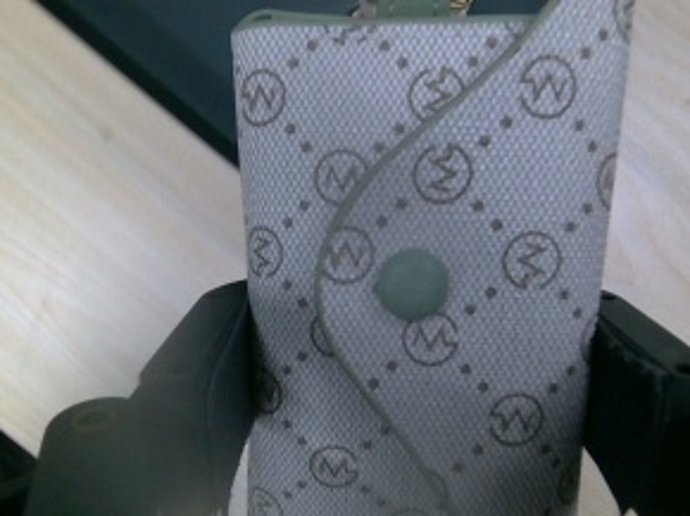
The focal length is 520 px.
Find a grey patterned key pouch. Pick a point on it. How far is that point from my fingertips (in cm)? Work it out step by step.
Where the fingertips would meet: at (399, 315), depth ≈ 11.2 cm
Grey patterned key pouch: at (431, 124), depth ≈ 6.9 cm
Ahead = object depth − fingertip depth = 6.9 − 11.2 = -4.3 cm
Right of the fingertips ≈ 0.1 cm
Down from the fingertips ≈ -2.8 cm
Distance = √(ahead² + right² + down²) = √((-4.3)² + 0.1² + (-2.8)²) = 5.1 cm
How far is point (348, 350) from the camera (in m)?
0.078
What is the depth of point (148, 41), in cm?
20.3
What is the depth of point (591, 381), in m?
0.083
